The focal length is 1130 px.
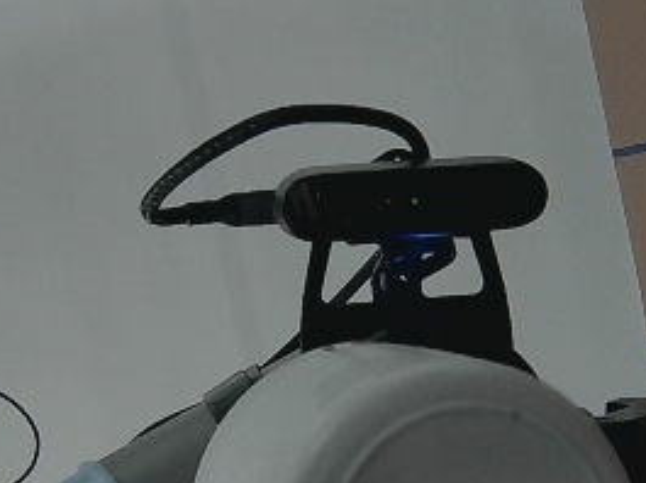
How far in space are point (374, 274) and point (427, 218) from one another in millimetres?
26

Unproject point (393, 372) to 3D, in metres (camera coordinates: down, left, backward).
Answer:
(0.027, -0.015, -0.237)

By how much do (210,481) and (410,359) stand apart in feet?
0.243

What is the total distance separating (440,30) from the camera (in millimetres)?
2342

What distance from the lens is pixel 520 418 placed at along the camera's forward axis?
22.5 cm

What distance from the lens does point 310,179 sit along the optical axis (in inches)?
14.36

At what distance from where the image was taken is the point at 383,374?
0.794 ft

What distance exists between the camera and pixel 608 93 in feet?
4.304

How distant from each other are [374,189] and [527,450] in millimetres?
158

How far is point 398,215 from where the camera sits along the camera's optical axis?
36.7 cm

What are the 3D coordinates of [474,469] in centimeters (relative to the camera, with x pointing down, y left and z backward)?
(4.5, -3.0, -22.1)

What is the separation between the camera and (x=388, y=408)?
227mm

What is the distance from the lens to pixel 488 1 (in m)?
2.339

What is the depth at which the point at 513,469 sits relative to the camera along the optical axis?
221 millimetres

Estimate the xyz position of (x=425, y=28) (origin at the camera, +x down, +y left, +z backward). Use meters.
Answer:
(-0.433, -0.208, -2.342)
